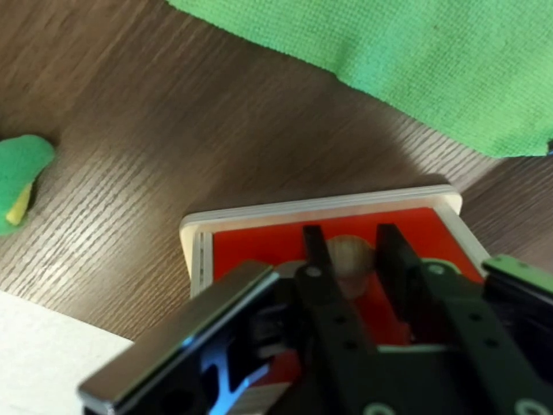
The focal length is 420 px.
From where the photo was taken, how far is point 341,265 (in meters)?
0.166

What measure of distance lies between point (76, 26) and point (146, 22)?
26 millimetres

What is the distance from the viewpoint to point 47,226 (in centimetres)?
21.5

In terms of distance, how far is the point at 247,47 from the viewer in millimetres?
171

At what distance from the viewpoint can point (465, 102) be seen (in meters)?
0.191

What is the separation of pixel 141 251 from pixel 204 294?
0.128 meters

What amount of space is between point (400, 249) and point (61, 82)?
14.7 cm

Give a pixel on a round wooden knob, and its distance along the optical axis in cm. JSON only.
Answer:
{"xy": [350, 257], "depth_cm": 16.7}

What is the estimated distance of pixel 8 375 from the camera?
1.411m

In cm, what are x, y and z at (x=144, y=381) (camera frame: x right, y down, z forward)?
(-2.6, 3.4, 8.4)

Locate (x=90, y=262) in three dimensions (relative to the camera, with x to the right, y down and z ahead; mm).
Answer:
(-101, 30, 233)

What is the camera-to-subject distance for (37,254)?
226mm

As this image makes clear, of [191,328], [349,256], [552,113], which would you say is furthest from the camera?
[552,113]

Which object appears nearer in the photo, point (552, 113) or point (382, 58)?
point (382, 58)

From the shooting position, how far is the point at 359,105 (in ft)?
0.627

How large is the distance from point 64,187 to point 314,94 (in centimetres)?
12.5

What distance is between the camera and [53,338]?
4.338ft

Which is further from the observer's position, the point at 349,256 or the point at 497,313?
the point at 349,256
